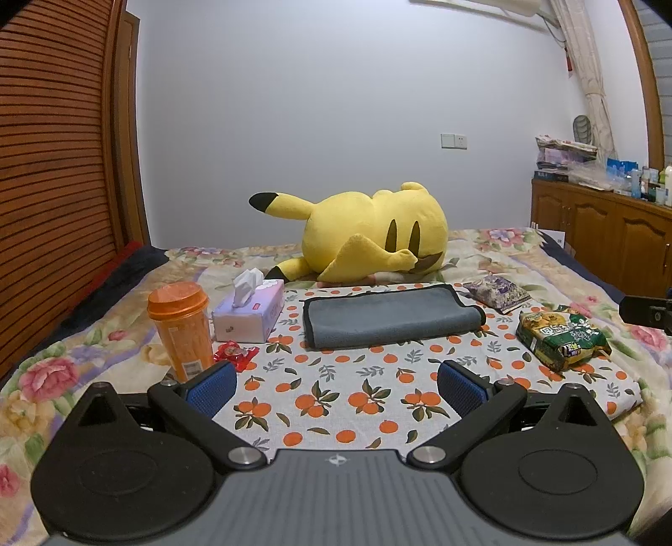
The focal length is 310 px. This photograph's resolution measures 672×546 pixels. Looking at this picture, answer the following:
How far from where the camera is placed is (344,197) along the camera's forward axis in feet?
2.61

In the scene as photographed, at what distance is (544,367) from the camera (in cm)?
38.4

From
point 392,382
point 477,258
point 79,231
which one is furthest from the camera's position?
point 477,258

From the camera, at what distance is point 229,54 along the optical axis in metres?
1.41

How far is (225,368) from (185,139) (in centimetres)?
198.0

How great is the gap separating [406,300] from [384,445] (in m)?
0.36

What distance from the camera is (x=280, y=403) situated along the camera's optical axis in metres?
0.36

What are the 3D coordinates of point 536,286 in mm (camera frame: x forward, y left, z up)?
(689, -508, 12)

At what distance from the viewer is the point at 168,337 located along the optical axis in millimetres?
344

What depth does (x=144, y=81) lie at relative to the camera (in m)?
1.41

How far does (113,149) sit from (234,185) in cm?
103.3

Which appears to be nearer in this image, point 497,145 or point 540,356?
point 540,356

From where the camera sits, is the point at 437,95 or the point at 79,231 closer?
the point at 79,231

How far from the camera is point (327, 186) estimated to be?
1.77 metres

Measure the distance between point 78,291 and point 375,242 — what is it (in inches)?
31.92

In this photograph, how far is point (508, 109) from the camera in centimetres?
156.9

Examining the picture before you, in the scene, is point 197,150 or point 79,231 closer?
point 79,231

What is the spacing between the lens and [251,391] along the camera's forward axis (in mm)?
389

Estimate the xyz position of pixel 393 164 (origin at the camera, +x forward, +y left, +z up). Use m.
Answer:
(1.725, -0.324, 0.748)

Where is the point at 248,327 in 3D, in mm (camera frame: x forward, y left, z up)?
(493, 146, -58)

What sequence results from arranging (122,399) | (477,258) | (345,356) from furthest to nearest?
(477,258)
(345,356)
(122,399)

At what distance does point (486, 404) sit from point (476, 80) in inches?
84.30

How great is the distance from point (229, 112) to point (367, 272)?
58.73 inches
